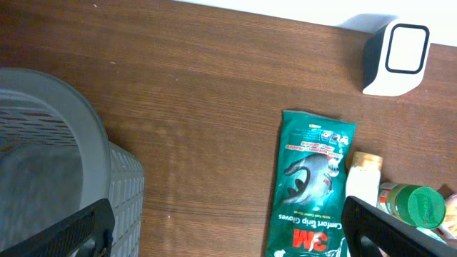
**Question:** In end-effector terms, how much left/right and up/down until the tool tip points at the packet @ (305, 233)?
A: 13.4 cm right, then 26.9 cm down B: 13.4 cm left, then 26.9 cm down C: 13.4 cm right, then 26.9 cm up D: 13.4 cm left, then 26.9 cm up
**Answer:** A

**Question:** Where's the gold cap relative to the claw, left or right?
A: right B: left
**Answer:** A

**Question:** Find: distance between gripper tips and the green-lidded jar.
A: 98.8 cm B: 63.5 cm C: 40.8 cm D: 26.2 cm
**Answer:** C

